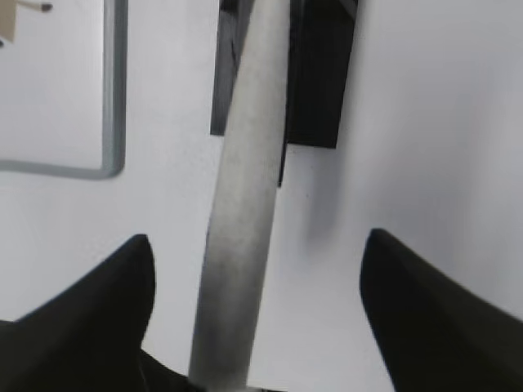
Query: Which way is the knife @ (x=241, y=205) from the hand, and how far along each of the hand's axes in meters? No need to be exact.
Result: 0.00m to the left, 0.02m up and 0.01m back to get there.
